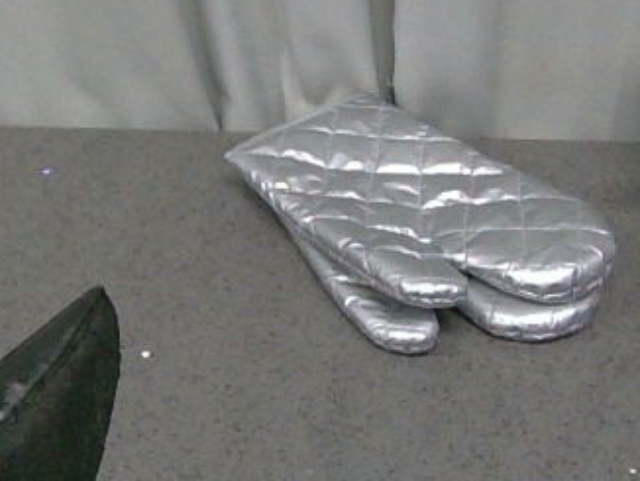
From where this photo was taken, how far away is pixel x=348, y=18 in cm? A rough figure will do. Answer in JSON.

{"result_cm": 61}

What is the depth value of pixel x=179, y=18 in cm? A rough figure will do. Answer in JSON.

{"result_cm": 62}

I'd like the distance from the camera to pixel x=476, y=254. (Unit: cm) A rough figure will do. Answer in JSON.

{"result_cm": 50}

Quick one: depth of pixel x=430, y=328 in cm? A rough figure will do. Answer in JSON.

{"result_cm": 48}

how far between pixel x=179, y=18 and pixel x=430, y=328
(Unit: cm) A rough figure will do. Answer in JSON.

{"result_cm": 33}

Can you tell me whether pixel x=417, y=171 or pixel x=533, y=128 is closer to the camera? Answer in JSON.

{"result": "pixel x=417, y=171"}

